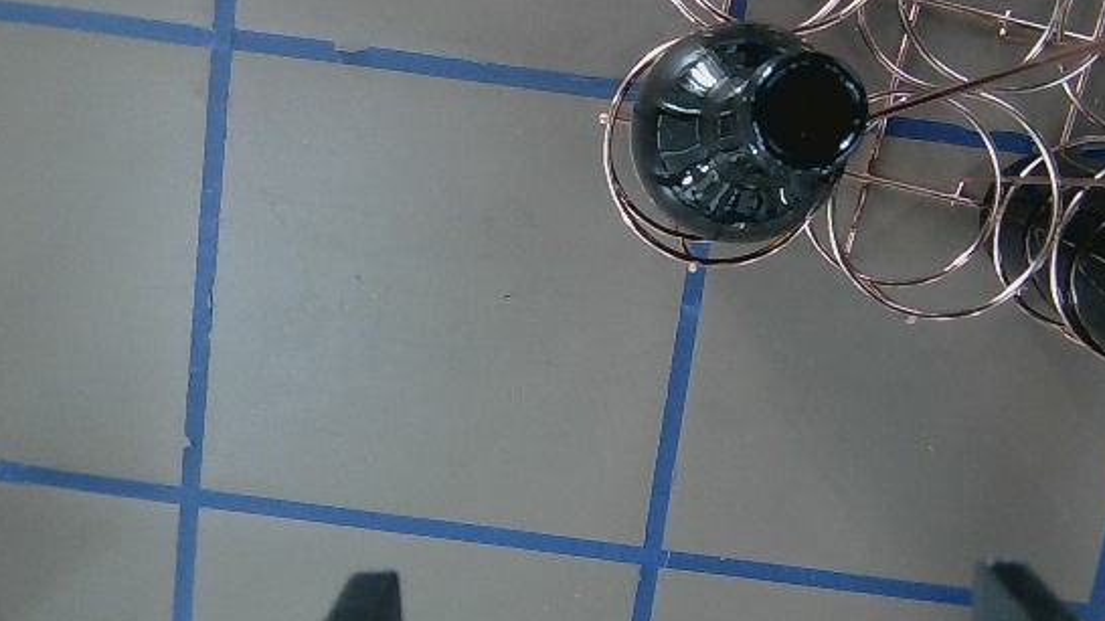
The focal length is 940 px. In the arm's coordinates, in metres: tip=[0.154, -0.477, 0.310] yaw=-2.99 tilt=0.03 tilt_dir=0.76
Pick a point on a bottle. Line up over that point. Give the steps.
Bottle: pixel (749, 124)
Spot straight below the gripper: (651, 289)
Gap right in the image ≈ 0.019 m
Gap up in the image ≈ 0.078 m
Image right, in the arm's axes = (cos(yaw), sin(yaw)) = (cos(-2.99), sin(-2.99)) = (-0.989, -0.151)
Image up, in the arm's axes = (-sin(yaw), cos(yaw)) = (0.151, -0.989)
Move = gap right × image right + gap up × image up = 0.019 × (-0.989, -0.151) + 0.078 × (0.151, -0.989) = (-0.007, -0.080) m
Goal = tip + move = (0.154, -0.477) + (-0.007, -0.080) = (0.147, -0.557) m
Length of the move = √((-0.007)² + (-0.080)²) = 0.080 m
Lined up before moving (within 0.02 m)? 0.080 ≥ 0.02, so no
